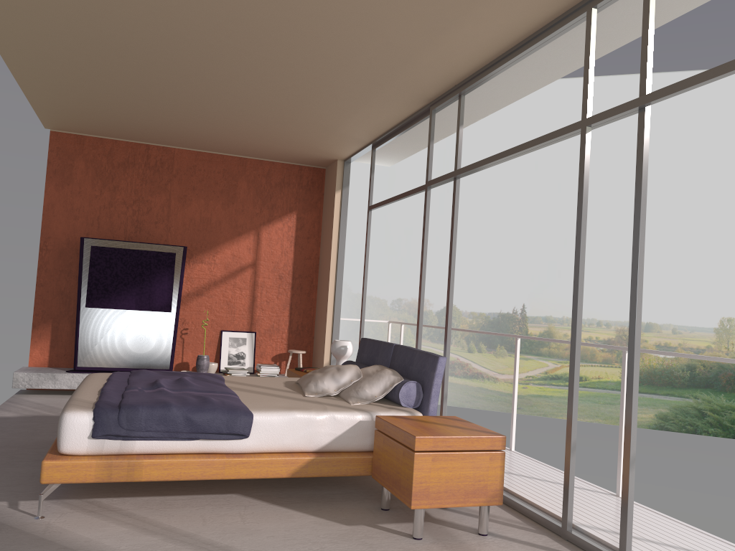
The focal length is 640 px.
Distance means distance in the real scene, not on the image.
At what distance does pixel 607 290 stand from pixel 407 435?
21.2 meters

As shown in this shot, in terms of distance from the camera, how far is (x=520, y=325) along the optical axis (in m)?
23.9

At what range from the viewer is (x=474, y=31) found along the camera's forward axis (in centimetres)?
434

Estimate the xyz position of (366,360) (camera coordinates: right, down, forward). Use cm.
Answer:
(-1, 75, 565)

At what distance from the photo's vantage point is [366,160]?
8.32 m

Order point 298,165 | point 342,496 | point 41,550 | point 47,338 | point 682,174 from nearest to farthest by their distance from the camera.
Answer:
point 41,550 → point 342,496 → point 47,338 → point 298,165 → point 682,174

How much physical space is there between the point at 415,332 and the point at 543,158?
832 cm

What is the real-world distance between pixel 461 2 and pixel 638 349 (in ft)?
7.62

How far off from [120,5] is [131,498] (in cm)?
320

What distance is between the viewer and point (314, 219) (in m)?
8.83

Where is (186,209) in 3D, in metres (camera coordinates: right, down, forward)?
(-2.35, -0.85, 8.27)

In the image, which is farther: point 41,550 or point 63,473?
point 63,473

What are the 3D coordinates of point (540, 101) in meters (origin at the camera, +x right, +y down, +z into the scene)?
(6.58, -6.64, 24.28)

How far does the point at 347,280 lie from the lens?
26.5m

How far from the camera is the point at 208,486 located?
4.19 metres

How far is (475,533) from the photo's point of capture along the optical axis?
3613 millimetres

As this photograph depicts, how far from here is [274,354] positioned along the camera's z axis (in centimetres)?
859

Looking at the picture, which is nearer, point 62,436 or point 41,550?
point 41,550

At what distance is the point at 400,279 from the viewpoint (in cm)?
2568

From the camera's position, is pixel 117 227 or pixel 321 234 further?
pixel 321 234

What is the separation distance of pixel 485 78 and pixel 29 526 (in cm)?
424

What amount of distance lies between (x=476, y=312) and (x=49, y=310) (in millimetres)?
18687

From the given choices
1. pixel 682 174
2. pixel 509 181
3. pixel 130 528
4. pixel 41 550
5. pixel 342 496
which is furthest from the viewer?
pixel 509 181
